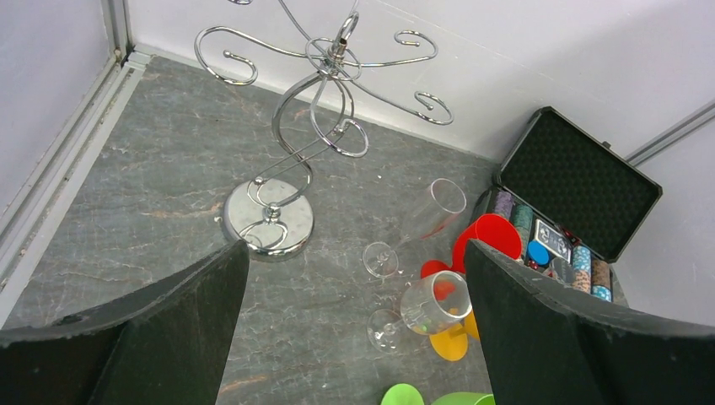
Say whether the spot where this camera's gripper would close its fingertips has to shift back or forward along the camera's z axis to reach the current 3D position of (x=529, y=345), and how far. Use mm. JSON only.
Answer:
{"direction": "back", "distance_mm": 57}

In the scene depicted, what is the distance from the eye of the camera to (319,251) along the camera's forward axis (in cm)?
59.5

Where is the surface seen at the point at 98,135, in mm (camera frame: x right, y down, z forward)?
(-406, -105, 552)

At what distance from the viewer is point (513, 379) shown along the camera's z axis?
10.3cm

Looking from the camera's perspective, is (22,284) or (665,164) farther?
(665,164)

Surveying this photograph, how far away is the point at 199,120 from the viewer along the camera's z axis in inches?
25.13

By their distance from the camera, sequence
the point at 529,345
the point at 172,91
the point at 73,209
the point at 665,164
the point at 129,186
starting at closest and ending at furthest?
the point at 529,345, the point at 73,209, the point at 129,186, the point at 172,91, the point at 665,164

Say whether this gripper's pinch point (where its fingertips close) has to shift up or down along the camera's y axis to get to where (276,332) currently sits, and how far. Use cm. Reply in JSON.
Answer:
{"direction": "down", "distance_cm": 15.9}

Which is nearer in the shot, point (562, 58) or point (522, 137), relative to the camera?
point (562, 58)

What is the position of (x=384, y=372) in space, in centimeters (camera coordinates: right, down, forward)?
(3.0, 24.7, 53.1)

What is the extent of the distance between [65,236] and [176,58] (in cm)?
39.5

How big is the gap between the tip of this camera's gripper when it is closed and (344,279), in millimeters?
448

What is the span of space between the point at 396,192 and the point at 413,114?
189mm

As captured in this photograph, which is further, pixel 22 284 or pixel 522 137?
pixel 522 137

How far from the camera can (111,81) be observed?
2.070 feet

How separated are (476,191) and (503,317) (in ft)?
2.494

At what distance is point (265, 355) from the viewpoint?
0.481 metres

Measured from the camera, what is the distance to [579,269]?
0.733 meters

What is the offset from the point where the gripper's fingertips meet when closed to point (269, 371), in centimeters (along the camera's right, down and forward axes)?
(-12.0, 20.0, 32.3)

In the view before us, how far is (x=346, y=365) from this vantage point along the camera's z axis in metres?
0.515

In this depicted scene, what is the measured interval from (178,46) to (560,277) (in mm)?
862

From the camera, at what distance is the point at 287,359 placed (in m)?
0.489

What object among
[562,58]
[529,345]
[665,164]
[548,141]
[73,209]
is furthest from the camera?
[665,164]

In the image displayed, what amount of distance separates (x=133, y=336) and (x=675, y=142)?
1.134 m

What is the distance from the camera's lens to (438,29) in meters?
0.675

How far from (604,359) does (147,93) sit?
2.409 feet

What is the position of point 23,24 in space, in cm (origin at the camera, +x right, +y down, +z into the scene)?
(-41.0, -21.7, 43.7)
